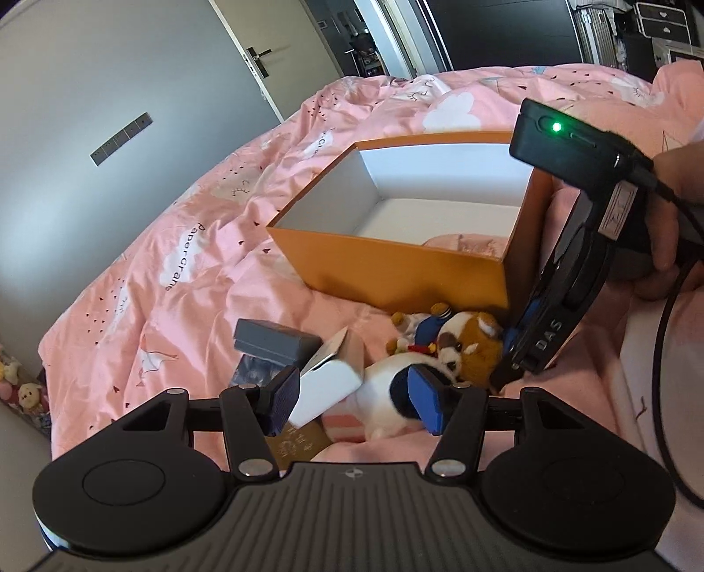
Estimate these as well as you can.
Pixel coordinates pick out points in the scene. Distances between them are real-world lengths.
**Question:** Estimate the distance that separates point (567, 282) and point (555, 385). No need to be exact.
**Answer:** 0.06 m.

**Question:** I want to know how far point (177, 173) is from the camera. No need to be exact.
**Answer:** 1.80 m.

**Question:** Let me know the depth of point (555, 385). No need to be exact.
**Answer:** 0.16 m.

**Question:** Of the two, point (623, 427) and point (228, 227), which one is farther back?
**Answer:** Point (228, 227).

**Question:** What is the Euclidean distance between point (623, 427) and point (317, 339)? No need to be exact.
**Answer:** 0.31 m.

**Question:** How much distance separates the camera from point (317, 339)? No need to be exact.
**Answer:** 0.37 m.

